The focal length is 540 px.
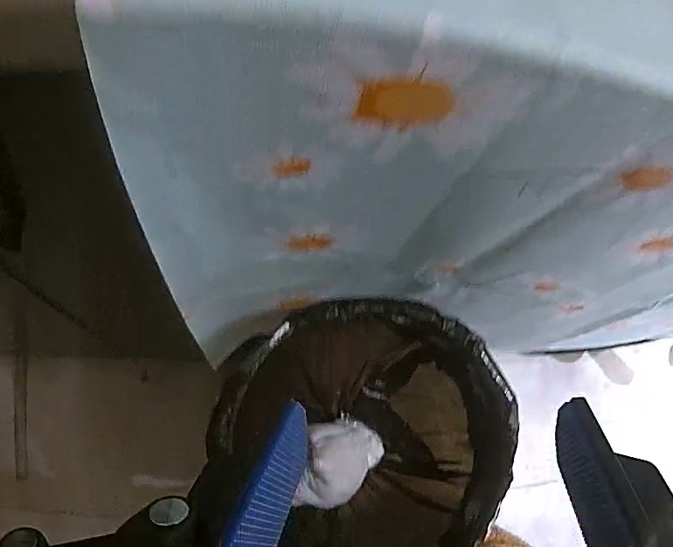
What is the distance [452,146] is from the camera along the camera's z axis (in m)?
0.16

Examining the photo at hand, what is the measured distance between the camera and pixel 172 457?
0.85m

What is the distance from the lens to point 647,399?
107.0 centimetres

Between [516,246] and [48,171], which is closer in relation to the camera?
[48,171]

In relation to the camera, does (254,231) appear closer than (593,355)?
Yes

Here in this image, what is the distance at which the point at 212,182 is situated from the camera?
17.9 cm

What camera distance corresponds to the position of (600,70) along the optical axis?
118 mm

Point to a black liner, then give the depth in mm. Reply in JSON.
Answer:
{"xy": [496, 391], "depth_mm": 436}

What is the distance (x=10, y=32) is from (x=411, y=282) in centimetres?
29.8

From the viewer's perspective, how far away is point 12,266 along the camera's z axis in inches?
12.06

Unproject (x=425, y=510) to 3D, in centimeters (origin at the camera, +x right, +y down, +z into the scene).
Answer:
(7.6, 22.2, 46.6)

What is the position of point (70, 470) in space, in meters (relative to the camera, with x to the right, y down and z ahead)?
(-0.471, 0.329, 0.807)

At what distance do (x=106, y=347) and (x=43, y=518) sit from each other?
0.33m

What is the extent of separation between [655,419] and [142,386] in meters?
1.09

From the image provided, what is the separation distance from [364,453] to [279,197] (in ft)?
1.16

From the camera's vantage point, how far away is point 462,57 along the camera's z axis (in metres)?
0.12

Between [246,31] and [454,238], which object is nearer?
[246,31]

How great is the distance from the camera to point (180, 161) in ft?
0.53
